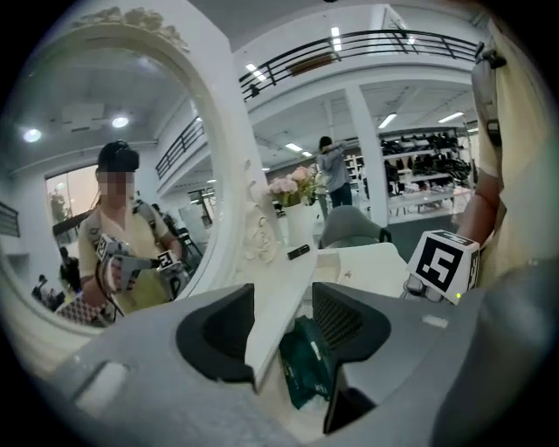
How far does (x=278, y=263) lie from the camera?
0.398m

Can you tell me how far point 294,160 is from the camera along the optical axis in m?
3.687

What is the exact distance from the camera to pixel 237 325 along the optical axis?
0.067m

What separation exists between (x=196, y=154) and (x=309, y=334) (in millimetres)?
3712

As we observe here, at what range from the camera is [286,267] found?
371mm

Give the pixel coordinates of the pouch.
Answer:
[306, 361]

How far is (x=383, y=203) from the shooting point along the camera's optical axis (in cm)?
181.3

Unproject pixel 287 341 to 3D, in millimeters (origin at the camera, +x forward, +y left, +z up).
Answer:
(203, -12, -239)

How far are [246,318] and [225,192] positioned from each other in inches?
10.81

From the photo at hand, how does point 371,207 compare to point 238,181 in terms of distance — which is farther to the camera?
point 371,207

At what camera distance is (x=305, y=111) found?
2.089 m

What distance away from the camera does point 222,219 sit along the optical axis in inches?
10.98

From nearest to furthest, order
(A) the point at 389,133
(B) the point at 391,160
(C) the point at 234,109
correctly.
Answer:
(C) the point at 234,109
(A) the point at 389,133
(B) the point at 391,160

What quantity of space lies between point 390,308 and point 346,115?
368.8 cm

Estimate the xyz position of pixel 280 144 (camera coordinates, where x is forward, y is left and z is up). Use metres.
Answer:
(3.525, 0.019, 2.185)

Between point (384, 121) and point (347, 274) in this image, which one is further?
point (384, 121)

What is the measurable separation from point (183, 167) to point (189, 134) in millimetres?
859

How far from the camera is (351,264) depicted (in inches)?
16.08
